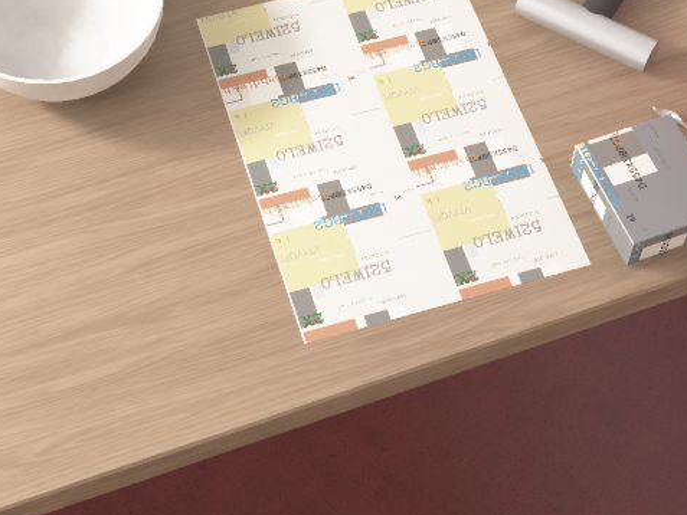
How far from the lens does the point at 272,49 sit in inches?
45.89

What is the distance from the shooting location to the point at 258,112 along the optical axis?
1.135 metres

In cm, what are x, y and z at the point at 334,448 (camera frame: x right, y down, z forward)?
(-1.1, 24.3, 194.4)

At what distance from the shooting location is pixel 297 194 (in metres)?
1.098

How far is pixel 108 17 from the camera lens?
1174 millimetres

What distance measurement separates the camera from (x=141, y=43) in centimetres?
109.0

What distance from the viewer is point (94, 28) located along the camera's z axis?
1.171 m

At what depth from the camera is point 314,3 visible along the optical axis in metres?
1.189

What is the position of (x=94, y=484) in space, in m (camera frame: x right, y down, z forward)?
(-0.162, 0.147, 0.994)

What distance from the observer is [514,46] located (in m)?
1.168

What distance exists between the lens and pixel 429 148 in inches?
44.04

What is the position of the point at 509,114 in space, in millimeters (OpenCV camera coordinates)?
(124, -107, 1135)
